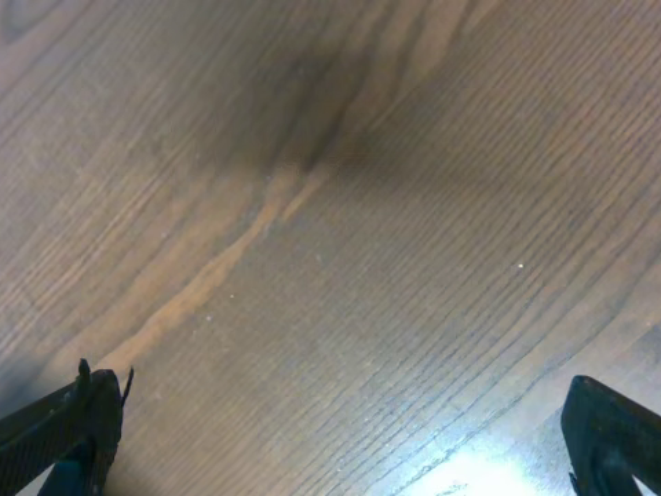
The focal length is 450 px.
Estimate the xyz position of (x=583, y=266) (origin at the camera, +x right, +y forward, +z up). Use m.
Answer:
(0.135, 0.233, -0.010)

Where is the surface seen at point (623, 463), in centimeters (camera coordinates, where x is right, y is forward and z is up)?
(5.2, 7.7, -3.8)

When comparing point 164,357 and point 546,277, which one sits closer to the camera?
point 546,277

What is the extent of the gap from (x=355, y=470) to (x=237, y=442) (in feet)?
0.24

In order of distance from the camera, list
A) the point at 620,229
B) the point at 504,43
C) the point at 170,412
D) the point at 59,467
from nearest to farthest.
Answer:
the point at 59,467 < the point at 620,229 < the point at 504,43 < the point at 170,412

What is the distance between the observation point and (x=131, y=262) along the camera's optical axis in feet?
0.99

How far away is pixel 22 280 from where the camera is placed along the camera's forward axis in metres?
0.32

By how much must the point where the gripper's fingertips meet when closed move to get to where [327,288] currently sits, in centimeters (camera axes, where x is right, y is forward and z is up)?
(-0.4, 17.3, 1.0)

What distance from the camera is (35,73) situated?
33.0 cm

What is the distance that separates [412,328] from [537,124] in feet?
0.44

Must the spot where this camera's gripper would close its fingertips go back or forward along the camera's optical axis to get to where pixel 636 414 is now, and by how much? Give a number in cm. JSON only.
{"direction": "back", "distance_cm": 2.1}

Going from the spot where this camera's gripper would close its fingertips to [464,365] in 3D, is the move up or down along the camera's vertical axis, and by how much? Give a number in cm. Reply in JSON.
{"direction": "down", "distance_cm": 3.1}

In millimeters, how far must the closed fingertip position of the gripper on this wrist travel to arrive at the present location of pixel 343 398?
175

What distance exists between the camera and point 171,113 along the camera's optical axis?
30.0cm

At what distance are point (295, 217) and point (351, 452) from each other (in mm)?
142

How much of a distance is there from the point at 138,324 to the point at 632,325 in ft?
0.96

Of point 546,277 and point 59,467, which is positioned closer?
point 59,467

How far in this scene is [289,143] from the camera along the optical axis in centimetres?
27.9

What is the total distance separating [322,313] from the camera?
267 mm

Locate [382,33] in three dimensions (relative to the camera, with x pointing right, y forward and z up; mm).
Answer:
(31, 268, 130)

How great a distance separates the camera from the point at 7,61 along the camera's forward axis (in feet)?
1.11

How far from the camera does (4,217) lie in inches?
12.95

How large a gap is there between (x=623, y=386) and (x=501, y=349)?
0.06 m

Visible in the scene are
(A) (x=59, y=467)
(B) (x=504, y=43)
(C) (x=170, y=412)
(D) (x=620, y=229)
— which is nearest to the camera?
(A) (x=59, y=467)

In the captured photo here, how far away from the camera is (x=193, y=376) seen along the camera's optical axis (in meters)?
0.28

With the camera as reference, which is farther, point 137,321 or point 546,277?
point 137,321

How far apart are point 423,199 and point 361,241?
0.04 meters
